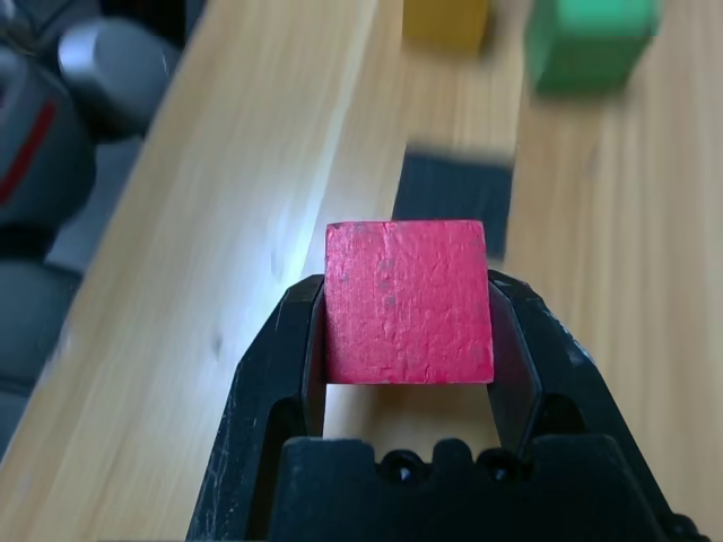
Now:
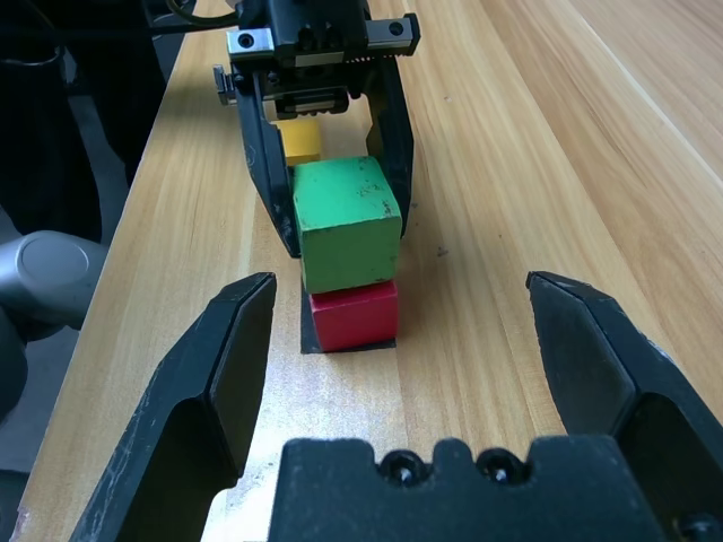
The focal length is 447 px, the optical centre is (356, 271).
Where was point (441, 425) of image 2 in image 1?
hidden
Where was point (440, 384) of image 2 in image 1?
hidden
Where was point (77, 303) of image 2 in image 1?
[148, 112]
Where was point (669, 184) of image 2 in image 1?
out of view
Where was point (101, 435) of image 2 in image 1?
[150, 272]
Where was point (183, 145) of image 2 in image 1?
out of view
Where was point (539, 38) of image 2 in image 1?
out of view
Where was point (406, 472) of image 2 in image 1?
on the gripper
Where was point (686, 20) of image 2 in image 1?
out of view
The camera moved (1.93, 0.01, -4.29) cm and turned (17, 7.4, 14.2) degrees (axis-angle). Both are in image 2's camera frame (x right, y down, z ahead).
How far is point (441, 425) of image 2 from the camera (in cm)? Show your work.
Match in image 1: hidden, so can't triangulate
Depth by eye: about 20.2 cm
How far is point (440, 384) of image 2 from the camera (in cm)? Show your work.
Match in image 1: hidden, so can't triangulate
Depth by eye: about 21.5 cm
